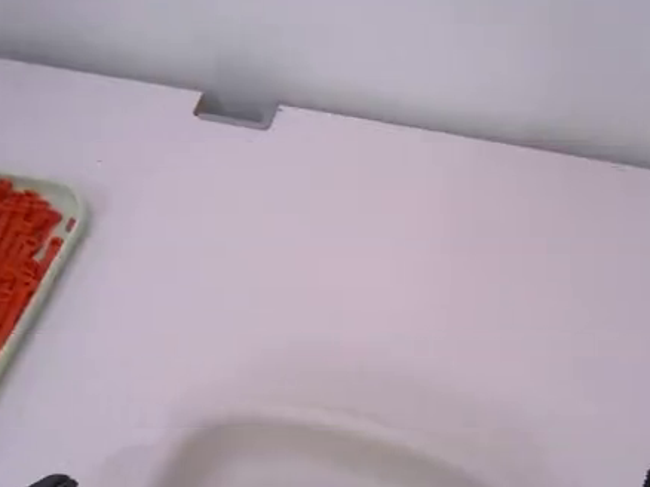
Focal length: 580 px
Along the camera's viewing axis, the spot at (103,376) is 351 mm out.
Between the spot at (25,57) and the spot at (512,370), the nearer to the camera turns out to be the spot at (512,370).
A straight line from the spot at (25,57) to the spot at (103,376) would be 342 mm long.
